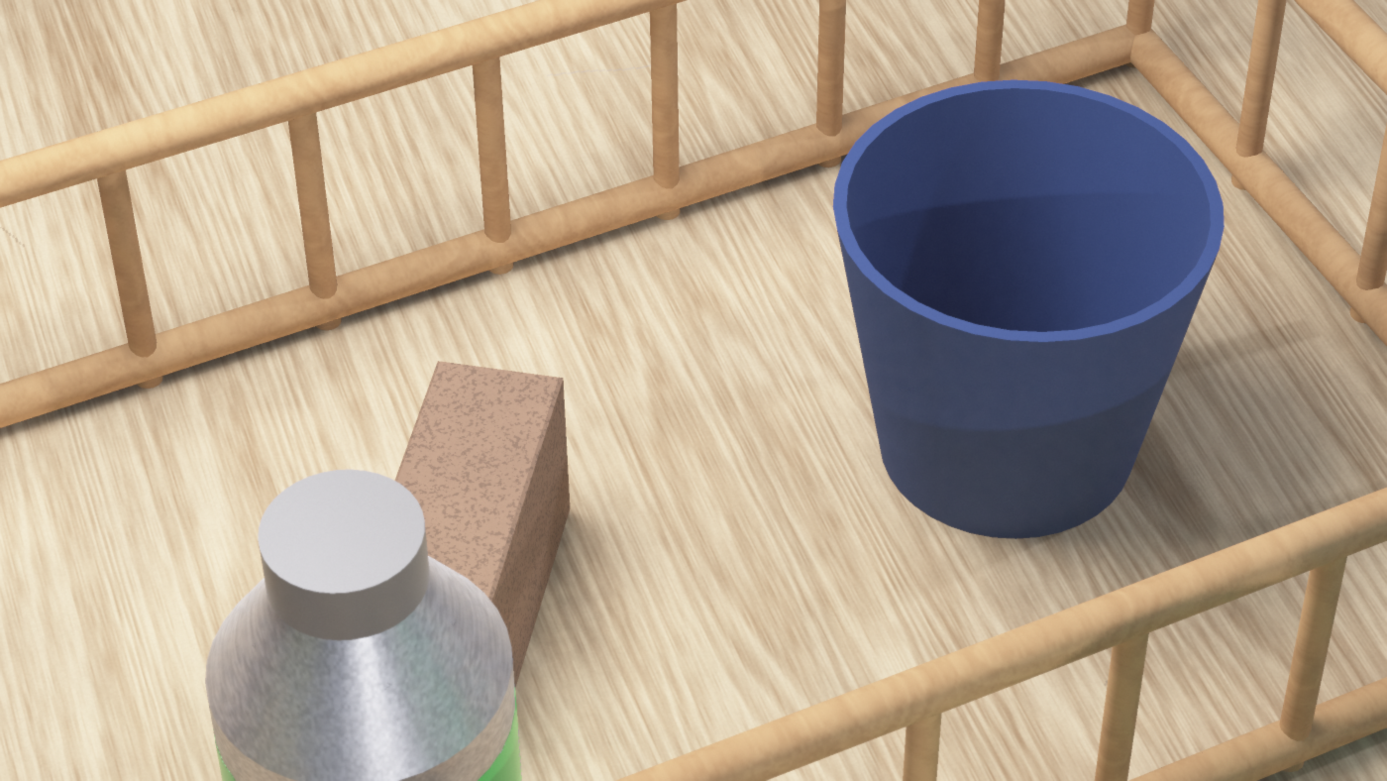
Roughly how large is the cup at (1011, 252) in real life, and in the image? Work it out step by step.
True size ≈ 10.4 cm
Edge pixels: (912, 504), (1078, 86)
Size in the image = √((1078 − 912)² + (504 − 86)²) = 450 px
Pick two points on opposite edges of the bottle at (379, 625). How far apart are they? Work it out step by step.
True size ≈ 5.3 cm
Edge pixels: (221, 625), (504, 625)
Size in the image = 504 − 221 = 283 px
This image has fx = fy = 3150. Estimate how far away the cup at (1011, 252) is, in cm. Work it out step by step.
Distance = focal length × true size ÷ size in the image = 3150 × 10.4 ÷ 450 = 72.8 cm
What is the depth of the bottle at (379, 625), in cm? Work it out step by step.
Distance = focal length × true size ÷ size in the image = 3150 × 5.3 ÷ 283 = 59.0 cm
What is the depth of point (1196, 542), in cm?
73.0
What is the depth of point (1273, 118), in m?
0.835
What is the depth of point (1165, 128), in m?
0.716
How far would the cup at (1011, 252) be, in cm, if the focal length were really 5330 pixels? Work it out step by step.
Distance = focal length × true size ÷ size in the image = 5330 × 10.4 ÷ 450 = 123.2 cm
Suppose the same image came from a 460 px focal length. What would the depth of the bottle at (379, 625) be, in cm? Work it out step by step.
Distance = focal length × true size ÷ size in the image = 460 × 5.3 ÷ 283 = 8.6 cm
